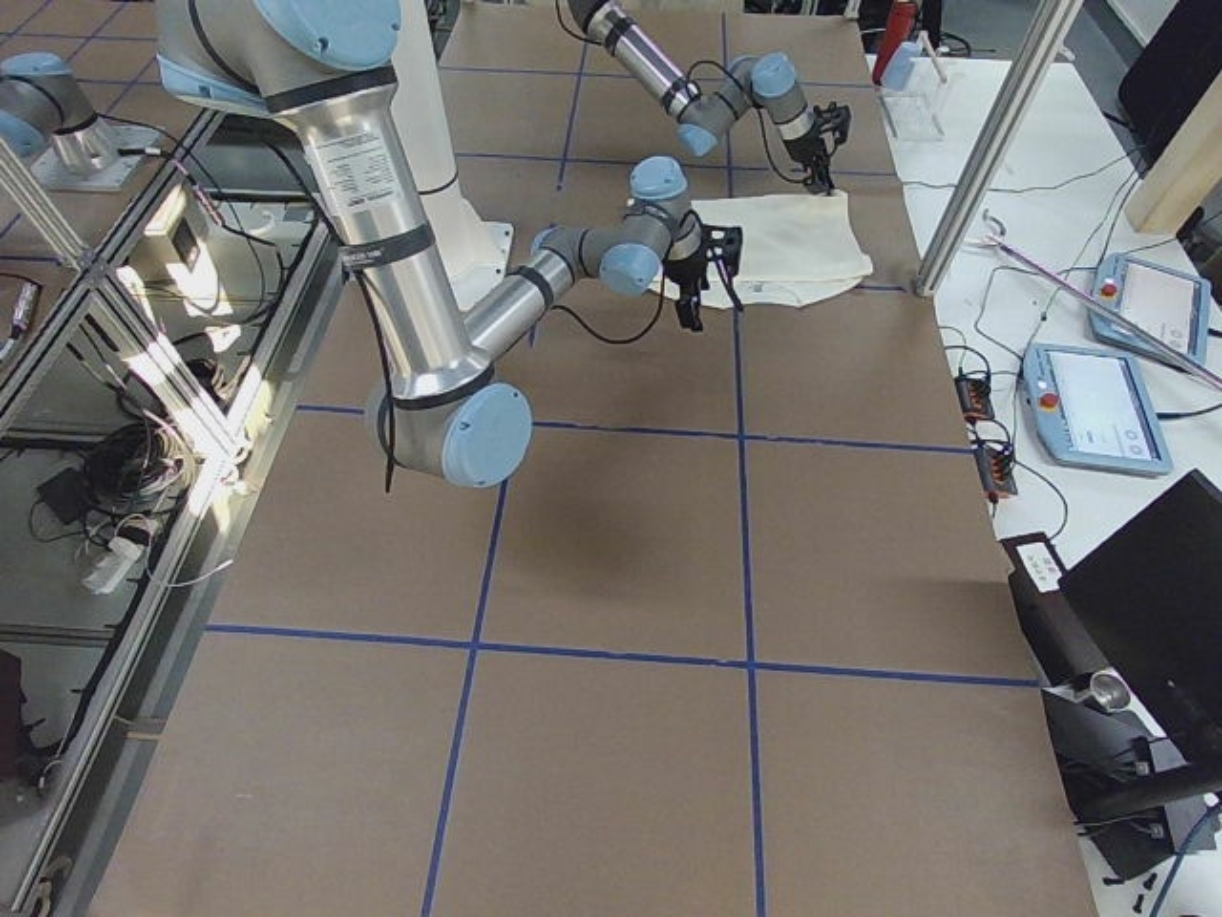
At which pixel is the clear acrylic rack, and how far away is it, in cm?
(915, 111), 198.1 cm
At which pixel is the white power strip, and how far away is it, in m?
(121, 556), 1.844 m
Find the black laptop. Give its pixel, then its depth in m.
(1150, 595), 0.867 m
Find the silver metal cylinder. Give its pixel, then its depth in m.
(1106, 688), 1.062 m
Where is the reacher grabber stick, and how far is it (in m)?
(1060, 279), 1.598 m
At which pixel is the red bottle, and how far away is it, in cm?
(896, 33), 198.7 cm
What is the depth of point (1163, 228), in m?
1.697
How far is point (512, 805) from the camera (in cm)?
90.6
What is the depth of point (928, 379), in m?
1.315
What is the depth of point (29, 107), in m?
1.489
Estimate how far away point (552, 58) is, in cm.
199.9
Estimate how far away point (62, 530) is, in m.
1.939
